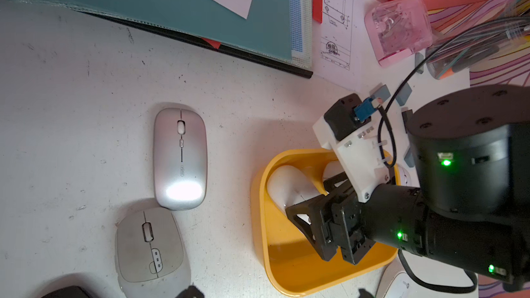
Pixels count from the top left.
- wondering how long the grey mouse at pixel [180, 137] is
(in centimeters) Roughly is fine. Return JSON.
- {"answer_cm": 11}
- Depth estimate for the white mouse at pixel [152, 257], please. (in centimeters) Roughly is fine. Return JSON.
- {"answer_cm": 21}
